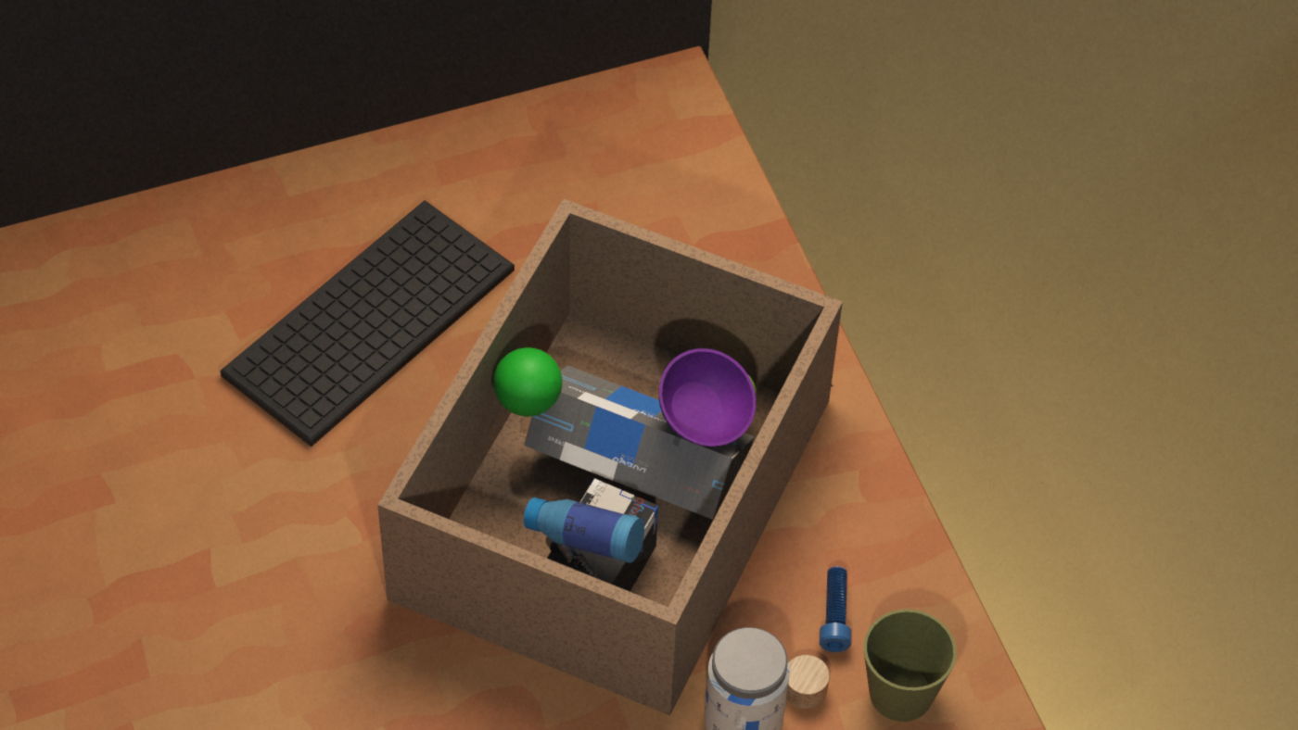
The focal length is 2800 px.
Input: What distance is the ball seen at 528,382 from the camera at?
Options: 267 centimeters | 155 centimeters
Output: 267 centimeters
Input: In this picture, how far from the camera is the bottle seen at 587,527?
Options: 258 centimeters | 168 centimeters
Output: 258 centimeters
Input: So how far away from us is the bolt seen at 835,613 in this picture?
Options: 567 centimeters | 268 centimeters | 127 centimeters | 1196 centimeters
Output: 268 centimeters
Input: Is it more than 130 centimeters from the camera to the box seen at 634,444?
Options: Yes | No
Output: Yes
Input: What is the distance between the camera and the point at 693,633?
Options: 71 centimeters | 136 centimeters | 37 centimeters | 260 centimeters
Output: 260 centimeters
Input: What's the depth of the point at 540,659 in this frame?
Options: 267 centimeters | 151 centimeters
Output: 267 centimeters
